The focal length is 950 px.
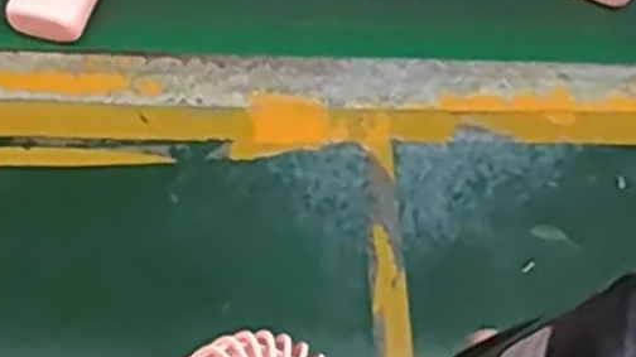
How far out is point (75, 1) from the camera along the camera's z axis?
541 mm

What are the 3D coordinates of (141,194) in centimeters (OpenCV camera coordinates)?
(-9.1, 0.8, 49.0)

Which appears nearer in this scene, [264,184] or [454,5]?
[264,184]

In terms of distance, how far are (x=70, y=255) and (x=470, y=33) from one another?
10.57 inches

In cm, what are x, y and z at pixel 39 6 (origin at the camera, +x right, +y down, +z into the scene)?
(-16.0, -9.8, 53.2)

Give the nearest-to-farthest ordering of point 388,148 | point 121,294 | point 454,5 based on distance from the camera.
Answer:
point 121,294
point 388,148
point 454,5

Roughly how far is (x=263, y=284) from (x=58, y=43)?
19.0 centimetres

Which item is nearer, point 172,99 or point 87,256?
point 87,256

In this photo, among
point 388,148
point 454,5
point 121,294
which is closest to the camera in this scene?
point 121,294

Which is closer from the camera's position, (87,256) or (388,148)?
(87,256)

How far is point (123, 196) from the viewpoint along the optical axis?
19.26 inches

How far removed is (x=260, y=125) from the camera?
520 mm

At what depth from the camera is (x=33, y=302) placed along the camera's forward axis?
1.492 ft

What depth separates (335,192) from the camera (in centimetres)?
50.2

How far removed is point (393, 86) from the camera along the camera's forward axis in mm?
543

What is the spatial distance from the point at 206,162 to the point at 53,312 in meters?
0.111

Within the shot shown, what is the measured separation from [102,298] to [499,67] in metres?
0.263

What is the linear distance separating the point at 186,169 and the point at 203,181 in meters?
0.012

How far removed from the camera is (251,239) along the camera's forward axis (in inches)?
19.06

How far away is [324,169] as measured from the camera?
0.509 metres

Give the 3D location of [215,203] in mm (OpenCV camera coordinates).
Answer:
(-53, 13, 491)

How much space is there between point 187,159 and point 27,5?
134 mm

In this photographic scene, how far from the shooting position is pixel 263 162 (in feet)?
1.667
